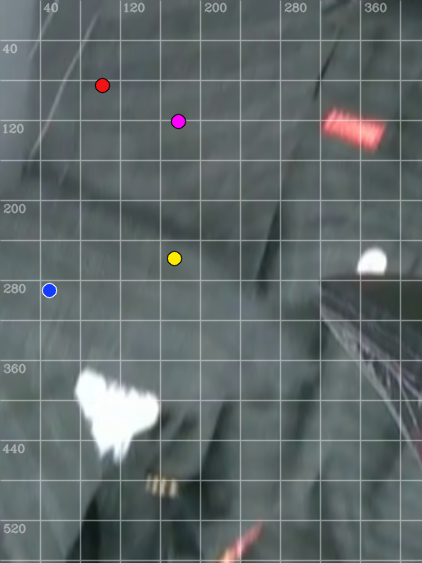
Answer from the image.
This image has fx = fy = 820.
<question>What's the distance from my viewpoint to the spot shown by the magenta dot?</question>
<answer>about 0.212 m</answer>
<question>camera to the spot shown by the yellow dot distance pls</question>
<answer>about 0.226 m</answer>
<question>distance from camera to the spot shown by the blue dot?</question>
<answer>about 0.225 m</answer>
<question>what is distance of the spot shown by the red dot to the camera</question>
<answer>about 0.204 m</answer>
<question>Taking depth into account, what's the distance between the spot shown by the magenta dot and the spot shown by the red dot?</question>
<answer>about 0.022 m</answer>
